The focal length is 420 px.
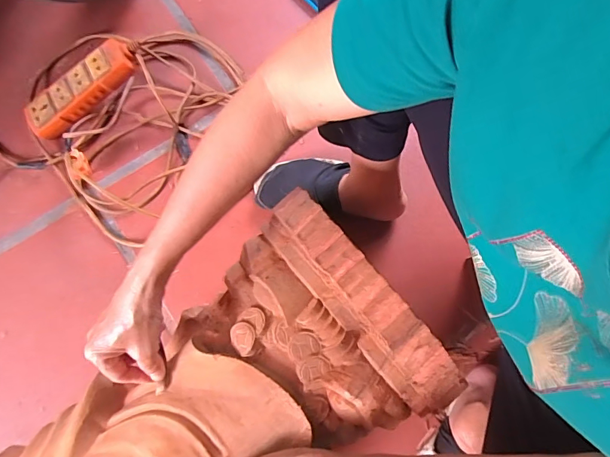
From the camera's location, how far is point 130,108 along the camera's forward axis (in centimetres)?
70.4

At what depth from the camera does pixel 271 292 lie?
17.77 inches

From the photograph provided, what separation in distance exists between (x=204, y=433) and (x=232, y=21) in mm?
662

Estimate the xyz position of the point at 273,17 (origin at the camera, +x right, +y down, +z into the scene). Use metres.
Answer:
(-0.057, -0.381, 0.758)

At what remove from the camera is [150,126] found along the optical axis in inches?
27.19

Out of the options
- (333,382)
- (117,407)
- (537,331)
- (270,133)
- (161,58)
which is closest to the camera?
(537,331)

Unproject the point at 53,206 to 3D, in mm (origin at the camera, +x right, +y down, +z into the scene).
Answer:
(-406, -36, 680)

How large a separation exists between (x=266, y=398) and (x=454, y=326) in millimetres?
341

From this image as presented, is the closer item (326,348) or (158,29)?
(326,348)

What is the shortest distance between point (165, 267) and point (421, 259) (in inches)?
16.24

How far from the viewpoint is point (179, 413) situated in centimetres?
44.5

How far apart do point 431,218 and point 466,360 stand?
21.9cm

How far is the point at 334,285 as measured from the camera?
1.445ft

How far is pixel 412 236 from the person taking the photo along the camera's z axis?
0.66 m

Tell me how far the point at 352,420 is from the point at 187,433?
0.17 m

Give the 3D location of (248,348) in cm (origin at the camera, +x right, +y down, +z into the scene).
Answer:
(-5.9, 12.5, 43.8)

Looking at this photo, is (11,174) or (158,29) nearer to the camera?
(11,174)

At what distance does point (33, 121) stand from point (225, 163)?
467 millimetres

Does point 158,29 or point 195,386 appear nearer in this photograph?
point 195,386

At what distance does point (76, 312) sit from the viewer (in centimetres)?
63.8

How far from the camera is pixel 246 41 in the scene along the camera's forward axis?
0.75 metres

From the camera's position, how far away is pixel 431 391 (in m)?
0.44

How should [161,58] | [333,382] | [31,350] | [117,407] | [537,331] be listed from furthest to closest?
[161,58]
[31,350]
[117,407]
[333,382]
[537,331]
